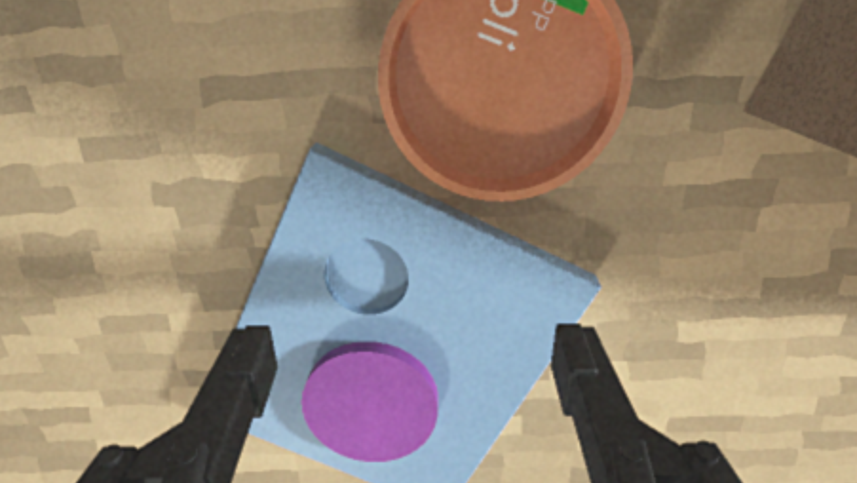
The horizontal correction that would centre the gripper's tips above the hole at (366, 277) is 1.8 centimetres.
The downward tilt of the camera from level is 66°.
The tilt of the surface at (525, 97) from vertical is 90°.
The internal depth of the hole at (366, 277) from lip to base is 0.4 centimetres.
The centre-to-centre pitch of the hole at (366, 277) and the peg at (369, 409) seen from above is 4.8 centimetres.
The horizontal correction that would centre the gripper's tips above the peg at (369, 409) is 4.9 centimetres.
